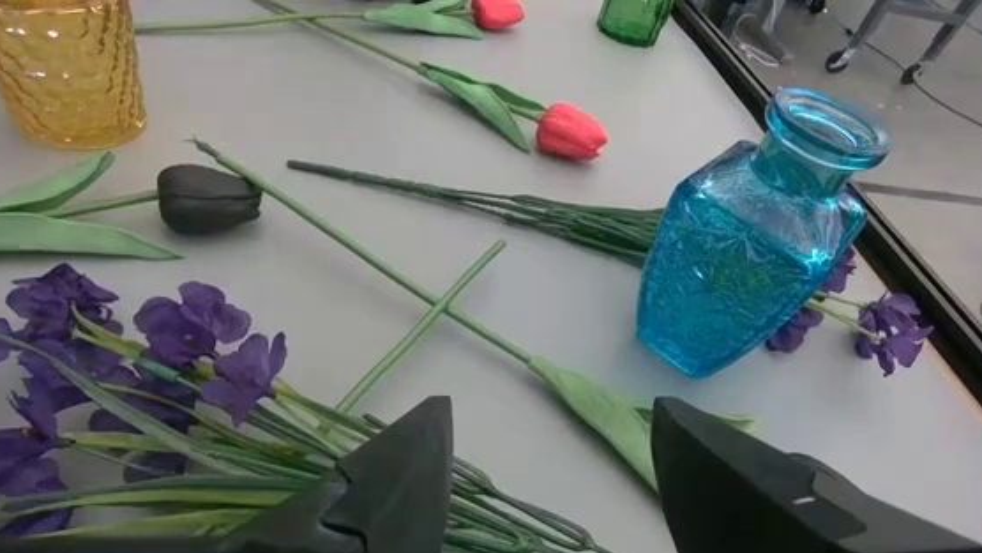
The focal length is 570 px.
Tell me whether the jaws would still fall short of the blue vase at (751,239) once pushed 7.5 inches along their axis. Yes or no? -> no
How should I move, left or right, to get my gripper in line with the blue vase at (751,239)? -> Right, no doubt.
